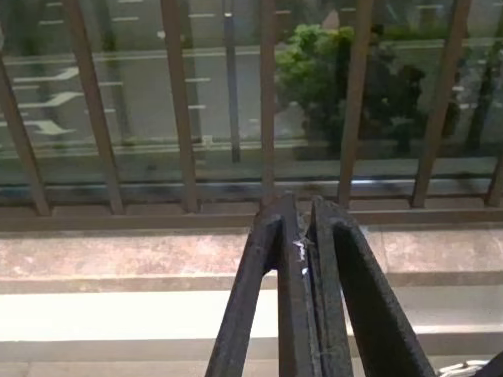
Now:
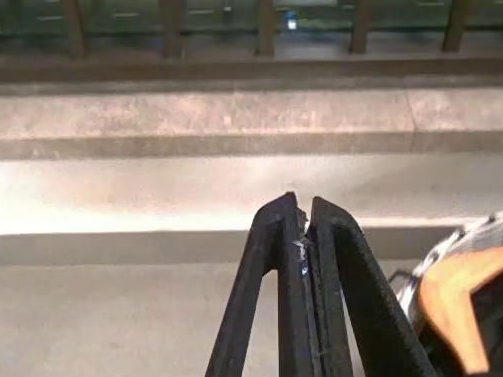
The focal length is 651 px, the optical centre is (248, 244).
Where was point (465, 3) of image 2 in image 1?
[427, 173]
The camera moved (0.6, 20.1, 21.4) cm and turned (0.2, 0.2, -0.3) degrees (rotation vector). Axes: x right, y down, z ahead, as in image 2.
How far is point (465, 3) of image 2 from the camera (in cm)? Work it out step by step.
In image 1: (427, 173)
Lens distortion: small
With the camera's turn undone = (427, 173) rotated by (-0.2, -0.2, 0.3) degrees = (425, 176)
Parallax in y = 176 − 3 = 173 px
Pixels from centre = 176 − 244 = -68 px
Depth = (focal length × move down − pixels from centre × move ahead) ÷ parallax = (651 × 20.1 − (-68) × 21.4) ÷ 173 = (13085.1 − (-1455.2)) ÷ 173 = 14540.3 ÷ 173 = 84.0 cm
